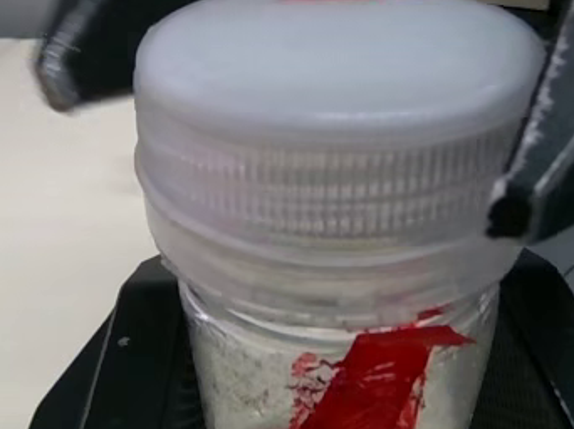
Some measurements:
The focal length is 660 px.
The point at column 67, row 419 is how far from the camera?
That's 0.060 meters.

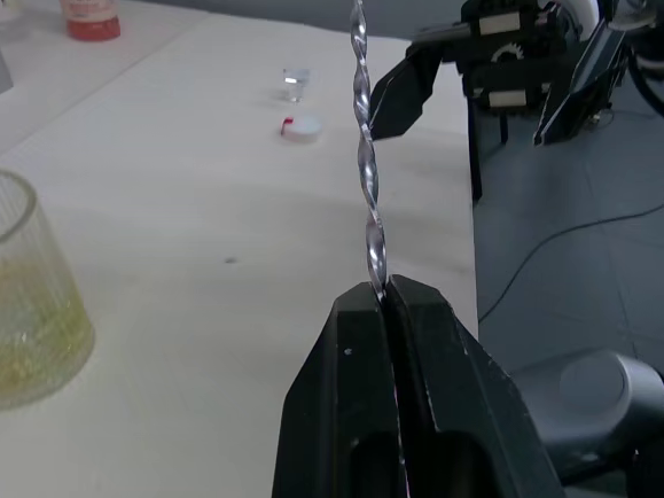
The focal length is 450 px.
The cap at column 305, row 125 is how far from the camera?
That's 0.428 meters.

